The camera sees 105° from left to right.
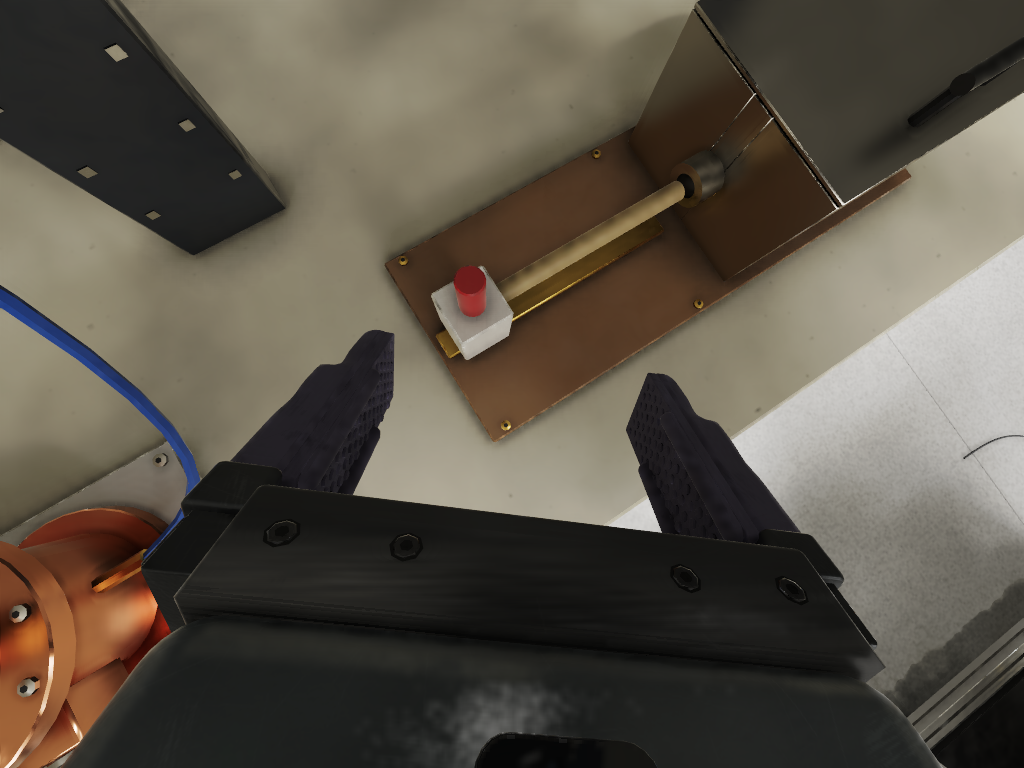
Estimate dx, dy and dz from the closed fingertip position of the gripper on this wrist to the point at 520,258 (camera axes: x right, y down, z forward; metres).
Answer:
(0.005, -0.104, 0.172)

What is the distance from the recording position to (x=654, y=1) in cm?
37.7

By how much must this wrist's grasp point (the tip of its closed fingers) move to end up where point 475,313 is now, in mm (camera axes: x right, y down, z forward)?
(-25, -44, 93)

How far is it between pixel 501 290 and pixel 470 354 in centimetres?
5.5

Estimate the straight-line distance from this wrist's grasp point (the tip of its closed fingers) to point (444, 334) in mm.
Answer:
168

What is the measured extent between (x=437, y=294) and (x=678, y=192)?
0.610 feet

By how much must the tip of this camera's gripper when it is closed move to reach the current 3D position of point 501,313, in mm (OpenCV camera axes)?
(-9, -46, 102)

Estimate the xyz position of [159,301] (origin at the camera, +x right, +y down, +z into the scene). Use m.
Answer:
(-0.280, -0.065, 0.313)

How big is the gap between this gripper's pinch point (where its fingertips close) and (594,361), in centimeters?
17.9

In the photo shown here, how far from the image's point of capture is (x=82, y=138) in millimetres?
210

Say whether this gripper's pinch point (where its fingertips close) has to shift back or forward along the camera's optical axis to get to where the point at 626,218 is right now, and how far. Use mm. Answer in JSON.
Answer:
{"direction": "forward", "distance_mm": 121}

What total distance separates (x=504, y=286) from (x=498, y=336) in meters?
0.040

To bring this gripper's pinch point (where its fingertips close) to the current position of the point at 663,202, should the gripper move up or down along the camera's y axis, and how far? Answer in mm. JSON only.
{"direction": "up", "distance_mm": 129}

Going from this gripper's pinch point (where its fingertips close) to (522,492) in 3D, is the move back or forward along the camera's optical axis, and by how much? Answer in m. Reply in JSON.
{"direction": "forward", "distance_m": 0.159}

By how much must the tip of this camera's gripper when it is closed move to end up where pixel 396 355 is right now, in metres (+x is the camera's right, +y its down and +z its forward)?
(-0.096, -0.023, 0.166)

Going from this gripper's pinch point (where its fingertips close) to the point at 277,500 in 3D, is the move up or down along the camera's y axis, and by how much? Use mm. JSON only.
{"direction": "down", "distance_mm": 18}

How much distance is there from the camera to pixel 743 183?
0.269 metres

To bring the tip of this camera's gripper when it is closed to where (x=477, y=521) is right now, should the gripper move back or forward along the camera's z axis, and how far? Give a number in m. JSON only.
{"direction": "back", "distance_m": 0.089}

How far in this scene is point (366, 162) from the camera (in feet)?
1.111

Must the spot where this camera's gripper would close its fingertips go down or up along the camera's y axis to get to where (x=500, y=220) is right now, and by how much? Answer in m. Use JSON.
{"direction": "up", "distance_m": 0.137}
